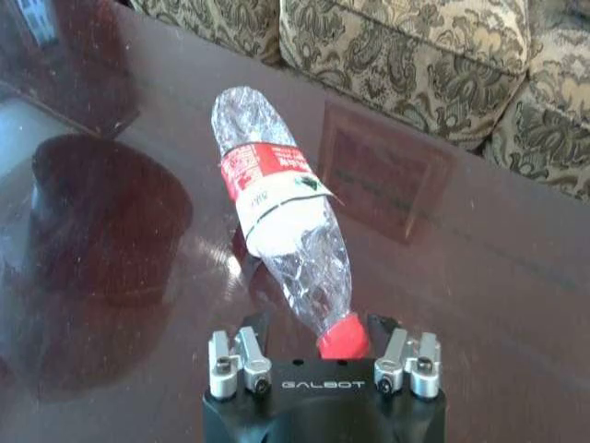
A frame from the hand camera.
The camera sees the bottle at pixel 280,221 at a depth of 19.9cm.
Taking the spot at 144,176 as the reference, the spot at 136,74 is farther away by 8.8cm.
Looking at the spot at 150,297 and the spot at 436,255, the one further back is the spot at 436,255.
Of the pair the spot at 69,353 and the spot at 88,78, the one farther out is the spot at 88,78.
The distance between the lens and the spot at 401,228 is 29.4cm.
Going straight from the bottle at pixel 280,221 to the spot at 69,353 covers 16.5cm.
